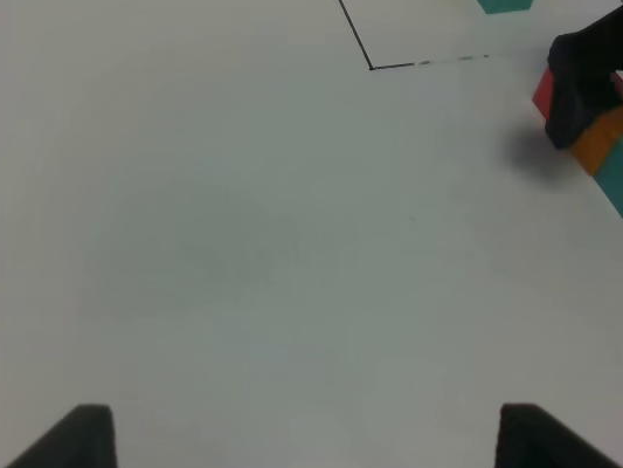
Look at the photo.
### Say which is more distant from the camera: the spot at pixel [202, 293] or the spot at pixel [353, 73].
The spot at pixel [353, 73].

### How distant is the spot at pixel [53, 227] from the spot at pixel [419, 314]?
Approximately 22.2 cm.

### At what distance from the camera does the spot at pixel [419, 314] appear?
Approximately 40.4 cm.

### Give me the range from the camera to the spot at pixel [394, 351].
Approximately 38.8 cm.

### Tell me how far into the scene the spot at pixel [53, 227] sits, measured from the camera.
Approximately 42.1 cm.

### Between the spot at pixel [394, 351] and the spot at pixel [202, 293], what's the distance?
Approximately 11.2 cm.

